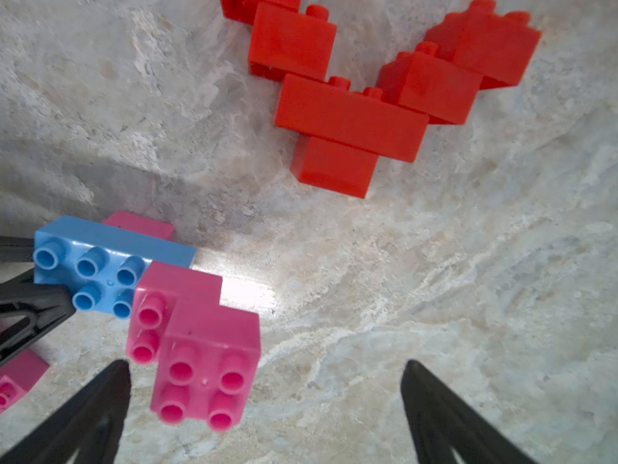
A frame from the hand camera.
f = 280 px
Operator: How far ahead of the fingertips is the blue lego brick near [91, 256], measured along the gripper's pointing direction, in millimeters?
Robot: 33 millimeters
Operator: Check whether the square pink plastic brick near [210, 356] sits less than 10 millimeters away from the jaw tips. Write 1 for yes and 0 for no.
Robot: 0
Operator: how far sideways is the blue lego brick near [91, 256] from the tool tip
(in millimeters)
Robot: left 75 millimeters
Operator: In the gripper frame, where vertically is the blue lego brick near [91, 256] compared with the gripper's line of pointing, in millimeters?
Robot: up 23 millimeters
